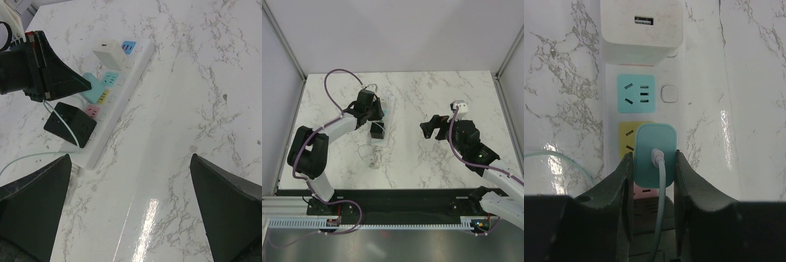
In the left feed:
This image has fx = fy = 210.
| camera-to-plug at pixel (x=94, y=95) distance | 41 centimetres. |
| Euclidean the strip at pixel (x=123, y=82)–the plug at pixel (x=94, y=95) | 7 centimetres. |
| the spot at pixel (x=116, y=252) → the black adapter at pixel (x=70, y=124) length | 22 centimetres. |
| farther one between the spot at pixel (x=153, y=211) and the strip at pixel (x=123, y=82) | The strip at pixel (x=123, y=82). |
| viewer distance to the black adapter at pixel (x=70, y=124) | 36 centimetres. |
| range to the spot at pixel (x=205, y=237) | 30 centimetres. |
